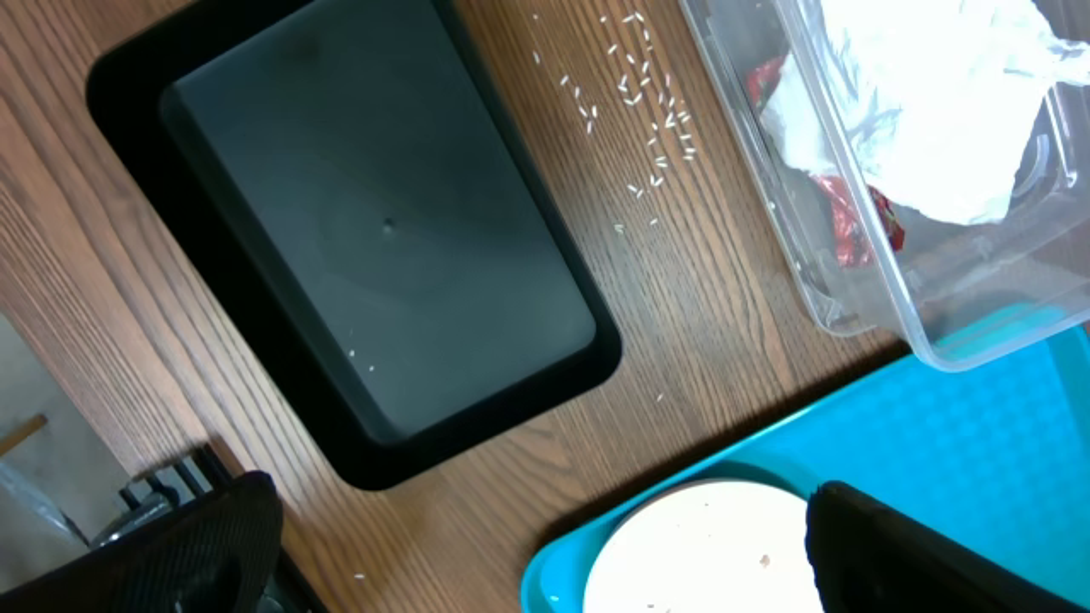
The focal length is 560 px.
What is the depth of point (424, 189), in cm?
32.5
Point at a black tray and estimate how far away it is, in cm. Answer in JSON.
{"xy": [508, 372], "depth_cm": 35.5}
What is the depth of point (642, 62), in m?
0.32
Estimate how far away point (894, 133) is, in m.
0.27
